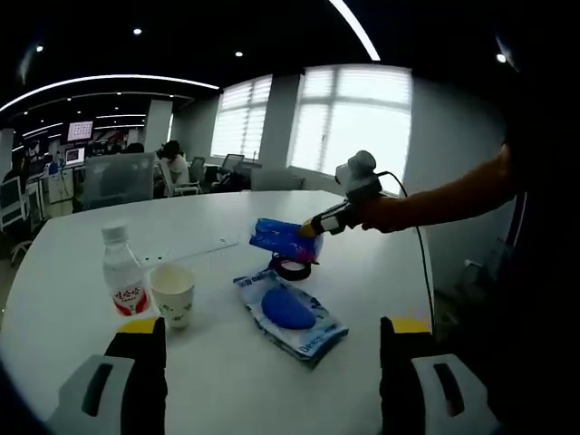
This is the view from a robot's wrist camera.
Prompt: How much distance separates the camera from the spot at (179,201)?
[a] 52.8 cm [b] 22.4 cm [c] 80.9 cm [d] 34.4 cm
Response: [c] 80.9 cm

Prompt: how far away is the spot at (124,175) from the camera in this shot
[a] 114.0 cm [b] 75.1 cm
Response: [b] 75.1 cm

Prompt: How much distance separates the camera from the spot at (288,201)?
[a] 99.2 cm [b] 200.9 cm
Response: [a] 99.2 cm

Prompt: I'd like to know the distance between the spot at (179,201) and the spot at (217,143).
[a] 376.1 cm [b] 201.4 cm
Response: [a] 376.1 cm

Prompt: Camera distance of the spot at (217,143)?
[a] 1143.9 cm [b] 393.9 cm [c] 671.3 cm [d] 231.2 cm
Response: [b] 393.9 cm

Prompt: Quick one: depth of the spot at (323,109)?
[a] 364.2 cm [b] 605.0 cm [c] 219.2 cm [d] 132.0 cm
Response: [c] 219.2 cm

